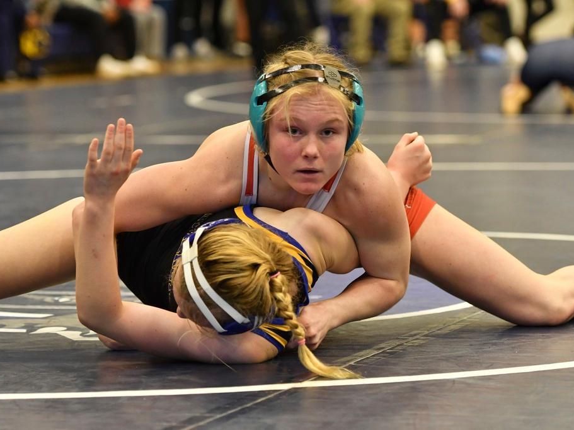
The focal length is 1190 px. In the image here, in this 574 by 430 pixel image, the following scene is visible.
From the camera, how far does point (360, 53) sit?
52.9 ft

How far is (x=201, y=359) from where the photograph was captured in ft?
9.08

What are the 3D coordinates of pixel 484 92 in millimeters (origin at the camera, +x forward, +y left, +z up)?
(11743, -1942, 1206)

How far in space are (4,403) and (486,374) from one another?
1033 mm

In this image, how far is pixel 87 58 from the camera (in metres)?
15.4

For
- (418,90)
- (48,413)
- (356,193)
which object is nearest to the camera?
(48,413)

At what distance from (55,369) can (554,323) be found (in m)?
1.32

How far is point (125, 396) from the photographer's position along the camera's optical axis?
8.16ft

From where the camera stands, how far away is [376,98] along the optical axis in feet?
36.7

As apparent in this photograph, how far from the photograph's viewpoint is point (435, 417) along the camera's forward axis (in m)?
2.30

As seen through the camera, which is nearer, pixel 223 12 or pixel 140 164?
pixel 140 164

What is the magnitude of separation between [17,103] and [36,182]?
4.99 meters

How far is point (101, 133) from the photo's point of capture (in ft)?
28.2

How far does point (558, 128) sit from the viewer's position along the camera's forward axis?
27.3ft

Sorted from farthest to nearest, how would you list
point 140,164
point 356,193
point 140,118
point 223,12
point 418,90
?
point 223,12 → point 418,90 → point 140,118 → point 140,164 → point 356,193

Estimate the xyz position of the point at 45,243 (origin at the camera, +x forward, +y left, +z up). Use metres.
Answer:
(2.99, 0.60, -0.07)

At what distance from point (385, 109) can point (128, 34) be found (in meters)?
5.74

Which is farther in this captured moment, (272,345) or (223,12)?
(223,12)

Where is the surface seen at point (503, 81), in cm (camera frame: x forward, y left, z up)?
(1311, -238, 146)

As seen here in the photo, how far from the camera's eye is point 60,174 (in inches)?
256

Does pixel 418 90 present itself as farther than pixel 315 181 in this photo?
Yes

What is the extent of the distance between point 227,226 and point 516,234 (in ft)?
7.07

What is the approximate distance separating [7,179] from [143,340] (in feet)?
12.2
